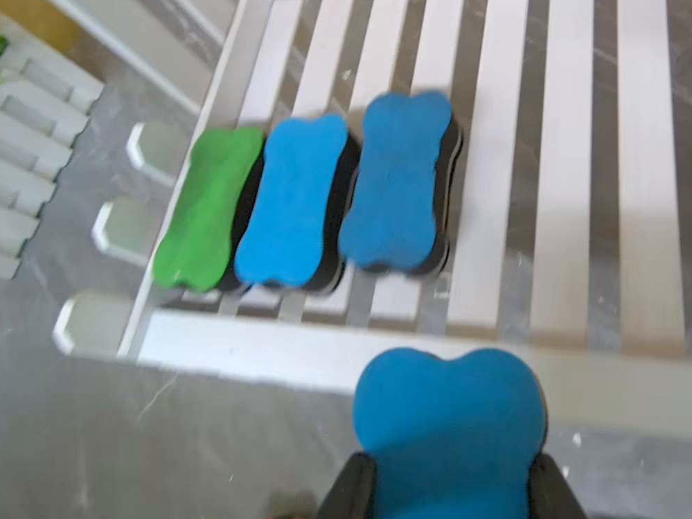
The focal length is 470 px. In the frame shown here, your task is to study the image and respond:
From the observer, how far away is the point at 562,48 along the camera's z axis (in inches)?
7.18

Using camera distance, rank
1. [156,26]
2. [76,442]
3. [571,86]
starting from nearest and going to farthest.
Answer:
1. [571,86]
2. [156,26]
3. [76,442]

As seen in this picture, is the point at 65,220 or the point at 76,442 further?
the point at 65,220

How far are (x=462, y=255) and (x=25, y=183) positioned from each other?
47.7 cm

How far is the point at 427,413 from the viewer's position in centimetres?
9.0

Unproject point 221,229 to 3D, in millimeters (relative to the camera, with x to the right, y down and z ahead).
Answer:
(-48, -12, 205)

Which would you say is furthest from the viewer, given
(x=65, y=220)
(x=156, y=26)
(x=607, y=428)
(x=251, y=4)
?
(x=65, y=220)

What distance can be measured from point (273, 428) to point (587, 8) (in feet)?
0.99

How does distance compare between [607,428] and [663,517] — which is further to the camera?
[663,517]

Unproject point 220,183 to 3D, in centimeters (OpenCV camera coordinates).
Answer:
(-5.1, -3.1, 21.2)

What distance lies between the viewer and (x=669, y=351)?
0.14 metres

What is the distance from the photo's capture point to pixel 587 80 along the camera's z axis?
0.569 feet

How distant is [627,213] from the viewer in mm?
151

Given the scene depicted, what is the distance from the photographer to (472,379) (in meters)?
0.09

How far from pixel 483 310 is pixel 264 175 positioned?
0.10 metres

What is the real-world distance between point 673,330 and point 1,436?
1.602ft

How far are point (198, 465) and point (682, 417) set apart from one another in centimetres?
31.5

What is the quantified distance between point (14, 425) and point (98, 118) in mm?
264

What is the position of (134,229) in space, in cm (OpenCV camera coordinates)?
(-8.8, -1.4, 22.5)

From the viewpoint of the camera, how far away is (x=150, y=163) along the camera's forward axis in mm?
229

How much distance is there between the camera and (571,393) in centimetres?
13.7

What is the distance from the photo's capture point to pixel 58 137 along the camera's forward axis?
1.721ft

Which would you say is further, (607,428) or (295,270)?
(295,270)
